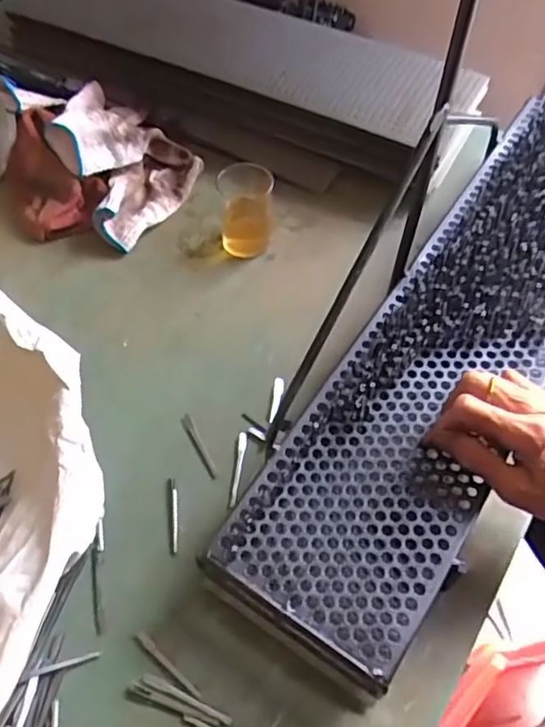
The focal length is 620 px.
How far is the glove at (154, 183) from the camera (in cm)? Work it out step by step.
Endpoints: (184, 147), (104, 238)
Real span ≈ 13.8 cm
Apparent span = sqrt((184 - 104)^2 + (238 - 147)^2) = 121 px
Distance from the camera = focal length * real span / apparent span = 620 * 13.8 / 121 = 70.7 cm
